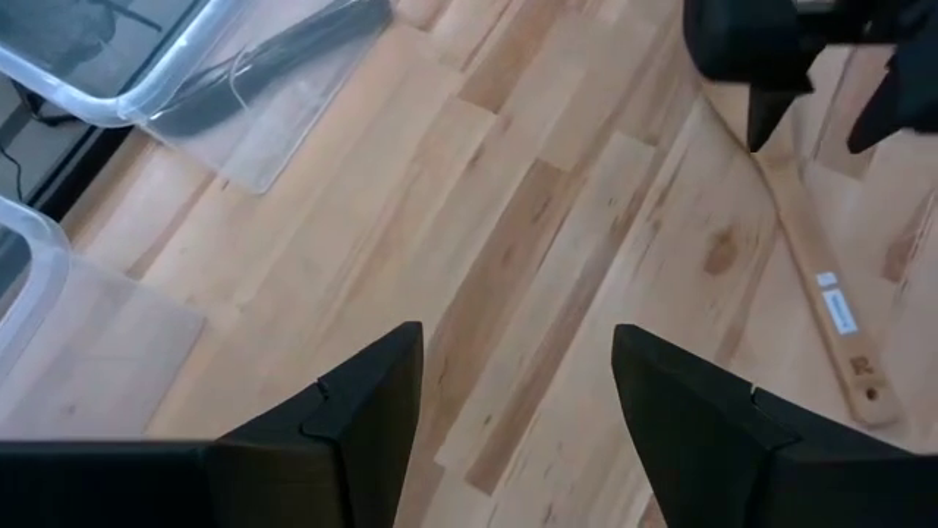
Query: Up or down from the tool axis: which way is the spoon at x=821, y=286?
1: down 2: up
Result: 1
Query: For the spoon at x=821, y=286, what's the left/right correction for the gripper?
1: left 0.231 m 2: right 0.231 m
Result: 2
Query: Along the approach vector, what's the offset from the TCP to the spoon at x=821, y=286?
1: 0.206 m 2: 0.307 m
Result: 1
